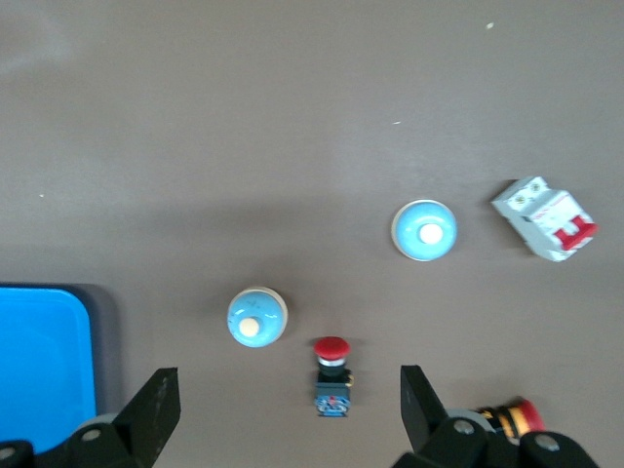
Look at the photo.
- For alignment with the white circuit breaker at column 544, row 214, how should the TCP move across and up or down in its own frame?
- right 21.2cm and up 5.8cm
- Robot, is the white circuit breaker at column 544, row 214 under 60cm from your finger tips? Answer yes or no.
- yes
